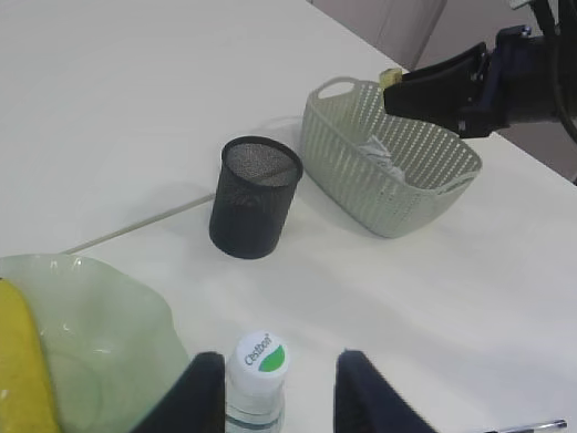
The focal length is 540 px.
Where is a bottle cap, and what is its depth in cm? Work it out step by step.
Position in the image: (256, 368)
Opposite edges: (244, 392), (274, 335)
Size in the image = sqrt((274 - 244)**2 + (392 - 335)**2) = 64 px
Real size ~ 3.4 cm
Depth = focal length * real size / size in the image = 540 * 3.4 / 64 = 28.7 cm
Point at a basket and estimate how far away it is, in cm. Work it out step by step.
Position in the image: (389, 199)
Opposite edges: (308, 99), (445, 209)
Size in the image = sqrt((445 - 308)**2 + (209 - 99)**2) = 176 px
Real size ~ 21.1 cm
Depth = focal length * real size / size in the image = 540 * 21.1 / 176 = 64.7 cm
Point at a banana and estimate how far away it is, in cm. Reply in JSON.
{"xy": [30, 432], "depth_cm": 37.0}
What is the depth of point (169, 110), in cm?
74.7
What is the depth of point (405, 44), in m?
2.036
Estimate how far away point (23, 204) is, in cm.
57.1
